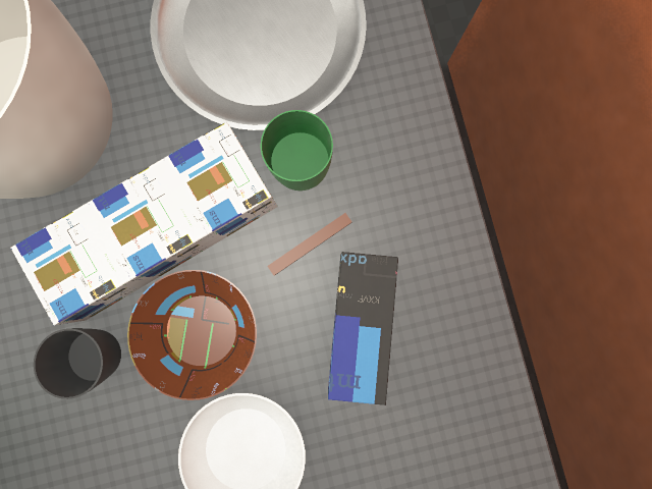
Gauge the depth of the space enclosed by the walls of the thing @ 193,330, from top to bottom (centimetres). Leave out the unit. 3
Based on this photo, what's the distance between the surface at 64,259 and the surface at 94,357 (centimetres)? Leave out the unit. 10
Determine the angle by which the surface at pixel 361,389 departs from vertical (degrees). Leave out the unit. 90
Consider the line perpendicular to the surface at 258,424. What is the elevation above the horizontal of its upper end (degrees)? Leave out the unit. 90
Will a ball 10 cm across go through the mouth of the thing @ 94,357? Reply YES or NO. NO
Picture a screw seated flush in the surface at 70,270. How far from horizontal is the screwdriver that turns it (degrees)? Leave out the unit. 90
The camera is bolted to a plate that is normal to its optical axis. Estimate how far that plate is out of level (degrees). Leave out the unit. 4
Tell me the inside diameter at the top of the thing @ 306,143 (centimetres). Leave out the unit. 6
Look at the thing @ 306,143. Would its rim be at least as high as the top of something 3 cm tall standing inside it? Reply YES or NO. YES
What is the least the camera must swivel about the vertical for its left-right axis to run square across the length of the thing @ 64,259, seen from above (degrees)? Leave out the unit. 60
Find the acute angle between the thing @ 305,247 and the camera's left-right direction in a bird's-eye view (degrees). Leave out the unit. 34
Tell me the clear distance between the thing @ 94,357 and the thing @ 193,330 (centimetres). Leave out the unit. 2
